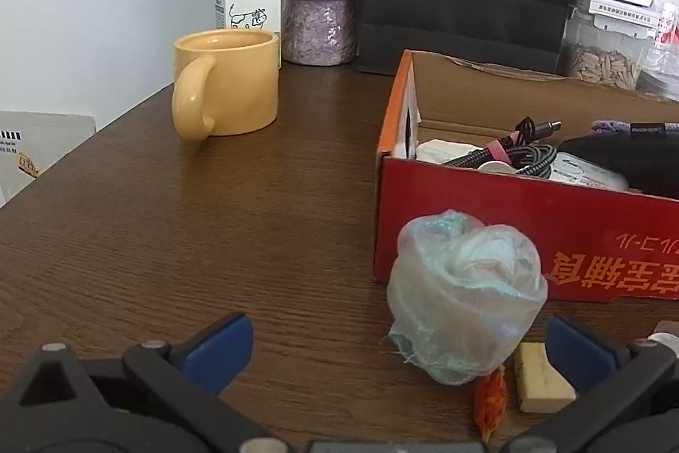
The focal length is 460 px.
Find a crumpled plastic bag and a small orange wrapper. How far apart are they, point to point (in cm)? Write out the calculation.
Crumpled plastic bag: at (465, 296), depth ≈ 15.7 cm
Small orange wrapper: at (490, 401), depth ≈ 16.2 cm
Difference across the image ≈ 4.5 cm
Depth difference = 16.2 - 15.7 = 0.5 cm
Distance = sqrt(difference across the image^2 + depth difference^2) = sqrt(4.5^2 + 0.5^2) = 4.5 cm
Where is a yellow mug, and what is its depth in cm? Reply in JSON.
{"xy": [227, 87], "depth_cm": 34.7}
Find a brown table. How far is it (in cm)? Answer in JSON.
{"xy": [126, 235], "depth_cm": 24.3}
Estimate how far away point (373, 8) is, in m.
0.545
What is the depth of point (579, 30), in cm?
52.8
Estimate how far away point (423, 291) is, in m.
0.167
